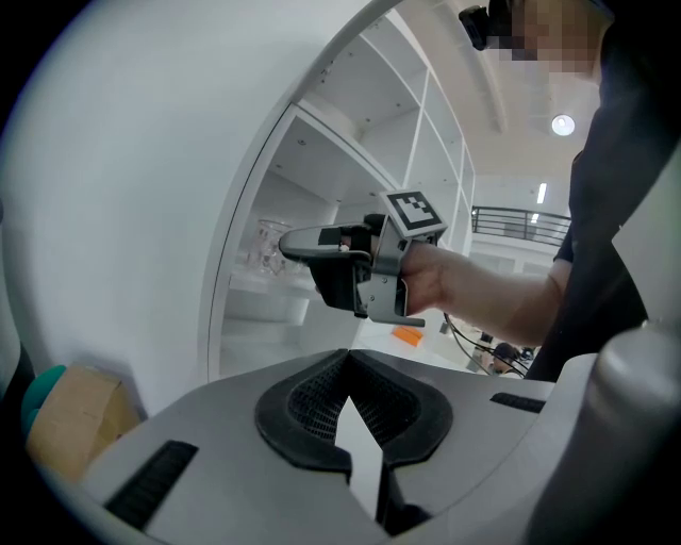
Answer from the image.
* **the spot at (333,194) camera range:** 399 mm
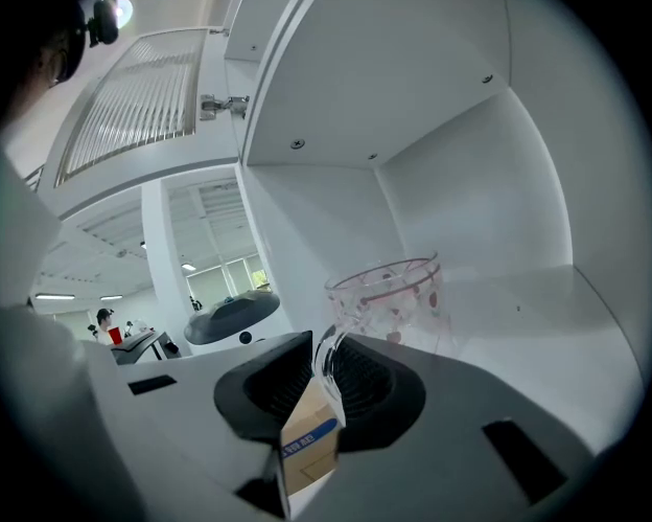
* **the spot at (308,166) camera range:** 179 mm
